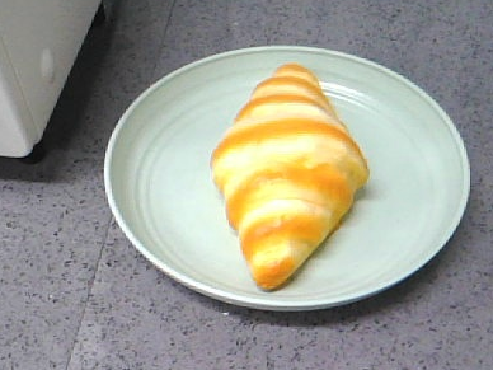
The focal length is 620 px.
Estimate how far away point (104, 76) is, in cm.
43.2
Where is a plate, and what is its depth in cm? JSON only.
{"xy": [162, 191], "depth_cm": 36.0}
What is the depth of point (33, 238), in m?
0.35
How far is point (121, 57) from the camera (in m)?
0.44
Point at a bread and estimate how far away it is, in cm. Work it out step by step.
Pixel: (286, 171)
Edge pixels: (232, 228), (336, 113)
Apparent size = √((336 − 232)² + (228 − 113)²) = 155 px
Physical size ≈ 8.3 cm
Distance from the camera = focal length × physical size ÷ apparent size = 620 × 8.3 ÷ 155 = 33.2 cm
